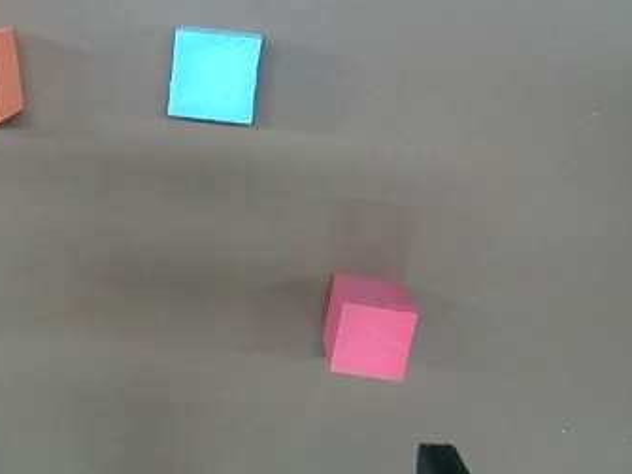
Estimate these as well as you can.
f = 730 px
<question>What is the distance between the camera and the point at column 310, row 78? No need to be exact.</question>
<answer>Approximately 56 centimeters</answer>
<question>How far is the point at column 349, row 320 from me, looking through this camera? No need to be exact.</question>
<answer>Approximately 57 centimeters</answer>
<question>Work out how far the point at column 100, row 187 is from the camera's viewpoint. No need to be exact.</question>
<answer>Approximately 58 centimeters</answer>
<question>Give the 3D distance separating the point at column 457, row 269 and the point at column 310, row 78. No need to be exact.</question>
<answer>Approximately 20 centimeters</answer>
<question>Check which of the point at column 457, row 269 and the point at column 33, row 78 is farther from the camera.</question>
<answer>The point at column 457, row 269</answer>
